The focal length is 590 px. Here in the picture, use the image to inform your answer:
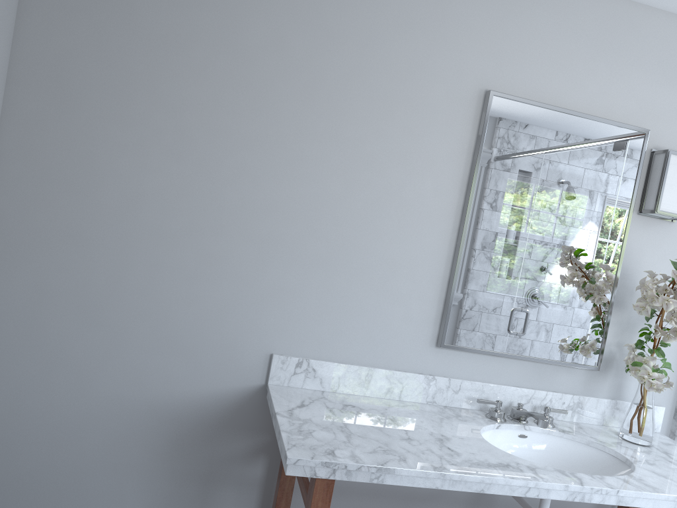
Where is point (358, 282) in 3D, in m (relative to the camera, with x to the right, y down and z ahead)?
(0.07, 0.11, 2.16)

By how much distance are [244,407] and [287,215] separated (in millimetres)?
707

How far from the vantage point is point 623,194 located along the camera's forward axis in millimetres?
2311

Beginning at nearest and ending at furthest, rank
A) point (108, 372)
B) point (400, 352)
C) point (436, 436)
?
1. point (436, 436)
2. point (108, 372)
3. point (400, 352)

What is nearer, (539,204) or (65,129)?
(65,129)

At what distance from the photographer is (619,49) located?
90.0 inches

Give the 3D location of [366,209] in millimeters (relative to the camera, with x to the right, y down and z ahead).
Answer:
(102, -163, 2137)

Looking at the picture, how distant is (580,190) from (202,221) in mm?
1437

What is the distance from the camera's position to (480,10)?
7.09ft

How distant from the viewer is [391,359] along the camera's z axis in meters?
2.21

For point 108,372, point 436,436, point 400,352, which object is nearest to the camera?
point 436,436

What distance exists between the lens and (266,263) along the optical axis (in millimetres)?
2082

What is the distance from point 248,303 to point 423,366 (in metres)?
0.71

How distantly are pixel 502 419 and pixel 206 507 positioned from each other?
113 cm

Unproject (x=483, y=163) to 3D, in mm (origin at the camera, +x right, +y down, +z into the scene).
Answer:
(541, -339, 2186)

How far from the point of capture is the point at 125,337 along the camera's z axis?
79.1 inches

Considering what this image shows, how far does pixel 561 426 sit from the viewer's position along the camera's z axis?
2268 millimetres

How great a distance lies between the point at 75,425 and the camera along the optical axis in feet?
6.56

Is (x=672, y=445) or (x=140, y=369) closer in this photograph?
(x=140, y=369)

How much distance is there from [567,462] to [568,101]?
4.45 ft

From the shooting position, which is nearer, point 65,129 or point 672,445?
point 65,129

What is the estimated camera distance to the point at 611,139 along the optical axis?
2282 mm

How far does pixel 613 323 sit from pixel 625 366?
0.19 meters
